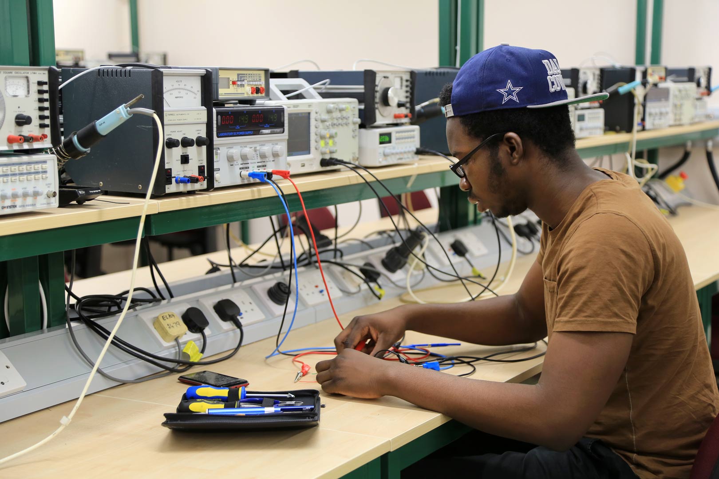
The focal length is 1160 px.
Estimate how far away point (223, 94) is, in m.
2.227
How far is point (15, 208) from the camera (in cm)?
182.8
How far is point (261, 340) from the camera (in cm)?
234.4
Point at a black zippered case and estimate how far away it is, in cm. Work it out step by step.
Position in the image: (251, 421)
Opposite edges: (163, 425), (318, 409)
Span in the image = sqrt((318 - 163)^2 + (425 - 409)^2) = 156 px
Real span ≈ 24.5 cm
Distance = focal length * real span / span in the image = 1160 * 24.5 / 156 = 182.2 cm
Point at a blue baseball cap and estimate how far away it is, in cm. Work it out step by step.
Position in the image: (511, 82)
Opposite edges: (453, 84), (607, 93)
Span in the image = sqrt((607 - 453)^2 + (93 - 84)^2) = 154 px
Real span ≈ 25.1 cm
Distance = focal length * real span / span in the image = 1160 * 25.1 / 154 = 189.1 cm
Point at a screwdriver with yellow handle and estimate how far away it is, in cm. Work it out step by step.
Position in the image: (227, 405)
Opposite edges: (177, 406), (301, 402)
Span in the image = sqrt((301 - 177)^2 + (406 - 402)^2) = 124 px
Real span ≈ 19.9 cm
Distance = focal length * real span / span in the image = 1160 * 19.9 / 124 = 186.2 cm
